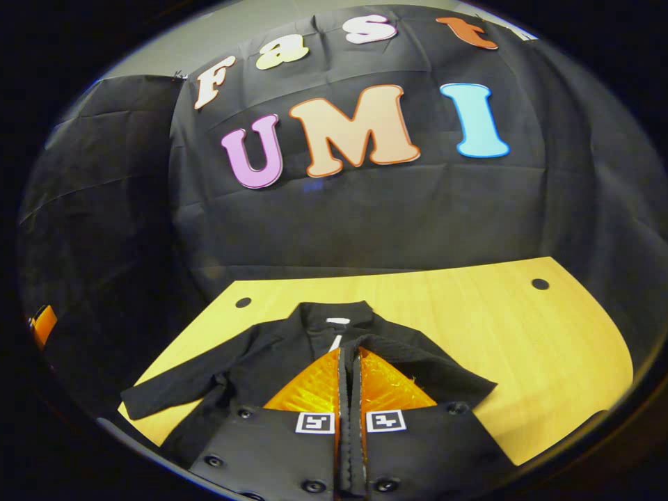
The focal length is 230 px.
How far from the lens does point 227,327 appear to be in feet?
1.771

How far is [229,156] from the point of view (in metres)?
0.764

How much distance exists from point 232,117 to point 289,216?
1.755 feet

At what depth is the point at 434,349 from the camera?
321 millimetres

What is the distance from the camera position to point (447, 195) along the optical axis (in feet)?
1.957

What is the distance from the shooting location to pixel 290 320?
0.494 meters

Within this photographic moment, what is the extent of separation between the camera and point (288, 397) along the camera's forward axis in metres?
0.078

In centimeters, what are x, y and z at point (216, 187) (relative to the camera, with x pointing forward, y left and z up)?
(84.6, 49.2, 31.2)

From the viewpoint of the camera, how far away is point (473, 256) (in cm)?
62.2

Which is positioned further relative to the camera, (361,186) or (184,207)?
(184,207)

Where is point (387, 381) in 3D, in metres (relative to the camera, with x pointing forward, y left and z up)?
(0.092, -0.026, -0.072)

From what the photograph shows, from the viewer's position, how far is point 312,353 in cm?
39.6

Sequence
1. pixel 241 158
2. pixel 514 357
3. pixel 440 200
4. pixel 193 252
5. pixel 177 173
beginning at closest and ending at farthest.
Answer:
pixel 514 357 < pixel 440 200 < pixel 241 158 < pixel 177 173 < pixel 193 252

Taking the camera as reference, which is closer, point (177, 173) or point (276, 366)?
point (276, 366)

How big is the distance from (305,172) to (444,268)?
0.552 metres

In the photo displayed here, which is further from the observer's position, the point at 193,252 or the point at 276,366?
the point at 193,252

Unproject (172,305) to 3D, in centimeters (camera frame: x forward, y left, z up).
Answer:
(95.1, 86.0, -30.1)

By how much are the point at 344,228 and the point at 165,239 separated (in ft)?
2.899

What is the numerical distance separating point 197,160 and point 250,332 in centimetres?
86.6

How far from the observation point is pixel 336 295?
1.991 ft

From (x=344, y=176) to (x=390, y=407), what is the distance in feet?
2.298

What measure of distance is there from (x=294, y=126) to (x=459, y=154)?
1.705 feet

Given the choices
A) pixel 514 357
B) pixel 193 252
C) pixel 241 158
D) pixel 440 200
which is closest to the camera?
pixel 514 357
